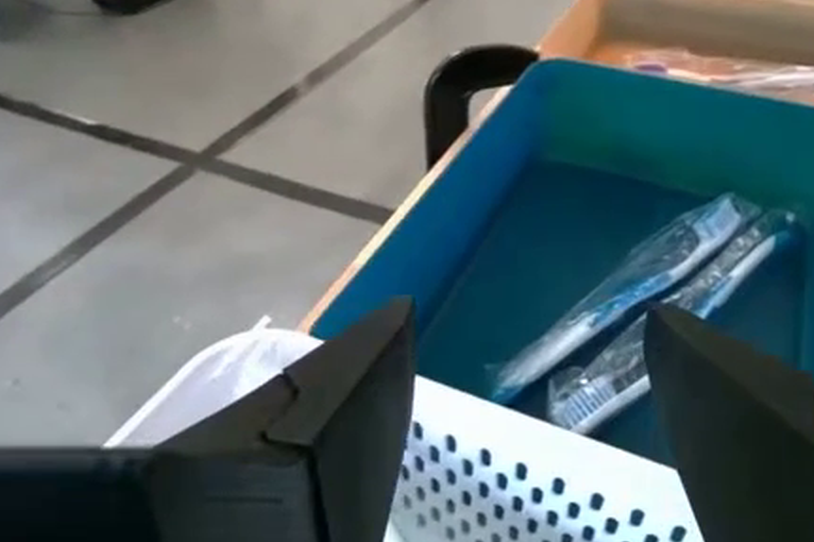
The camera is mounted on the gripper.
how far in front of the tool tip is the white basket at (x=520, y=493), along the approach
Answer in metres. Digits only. 0.044
